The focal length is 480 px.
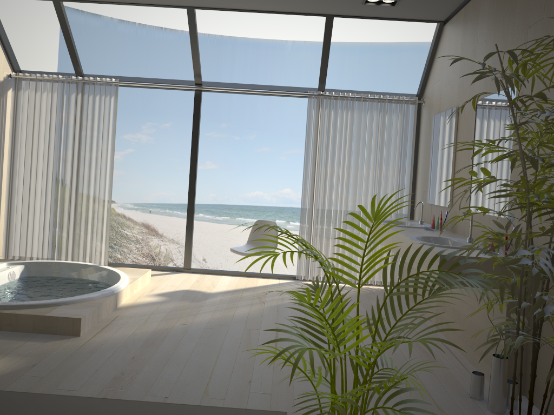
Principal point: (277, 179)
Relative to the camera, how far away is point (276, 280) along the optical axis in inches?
208

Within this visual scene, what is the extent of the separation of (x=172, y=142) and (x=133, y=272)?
10947mm

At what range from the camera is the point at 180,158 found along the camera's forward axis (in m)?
15.3

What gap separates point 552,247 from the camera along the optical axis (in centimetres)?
255

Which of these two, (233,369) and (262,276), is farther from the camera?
(262,276)

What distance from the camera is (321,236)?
525 cm

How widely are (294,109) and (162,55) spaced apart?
14.7 ft

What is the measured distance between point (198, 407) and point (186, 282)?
2603 millimetres

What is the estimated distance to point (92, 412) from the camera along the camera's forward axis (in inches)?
93.9

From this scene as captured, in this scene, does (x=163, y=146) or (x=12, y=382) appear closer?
(x=12, y=382)

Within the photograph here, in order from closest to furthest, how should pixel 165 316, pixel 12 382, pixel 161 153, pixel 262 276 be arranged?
pixel 12 382 < pixel 165 316 < pixel 262 276 < pixel 161 153

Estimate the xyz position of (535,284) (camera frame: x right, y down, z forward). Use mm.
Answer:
(712, 292, 1320)

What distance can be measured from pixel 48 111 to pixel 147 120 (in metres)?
9.85

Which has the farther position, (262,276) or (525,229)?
(262,276)

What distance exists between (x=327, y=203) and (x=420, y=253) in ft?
7.15

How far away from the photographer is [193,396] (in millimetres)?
2469

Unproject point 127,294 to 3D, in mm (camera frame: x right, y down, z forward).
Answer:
(-1293, 1007, 4153)

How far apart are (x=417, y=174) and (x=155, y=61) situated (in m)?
11.7

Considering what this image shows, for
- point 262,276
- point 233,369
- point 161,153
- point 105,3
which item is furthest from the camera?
point 161,153

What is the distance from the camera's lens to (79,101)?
531 centimetres

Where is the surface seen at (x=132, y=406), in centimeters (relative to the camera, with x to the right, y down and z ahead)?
(-72, 113, 238)

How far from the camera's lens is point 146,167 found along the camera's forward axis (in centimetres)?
1499

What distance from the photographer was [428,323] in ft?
13.2
